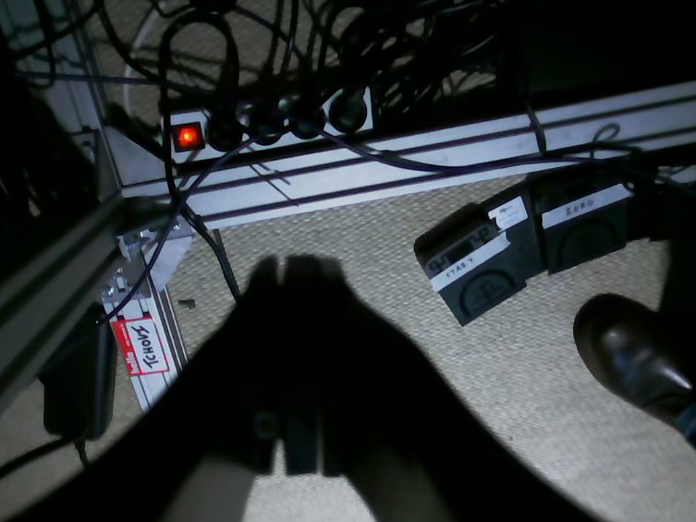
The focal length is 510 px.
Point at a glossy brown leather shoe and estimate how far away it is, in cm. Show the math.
Location: (624, 341)
Endpoints: (608, 388), (661, 326)
Size in the image = √((661 - 608)² + (388 - 326)²) = 82 px
Real size ≈ 9.8 cm
Depth = focal length × real size / size in the image = 510 × 9.8 / 82 = 61.0 cm
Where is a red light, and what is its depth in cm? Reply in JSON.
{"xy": [188, 133], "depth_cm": 50.8}
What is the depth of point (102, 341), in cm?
60.5
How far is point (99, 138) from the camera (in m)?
0.490
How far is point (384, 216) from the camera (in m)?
0.589
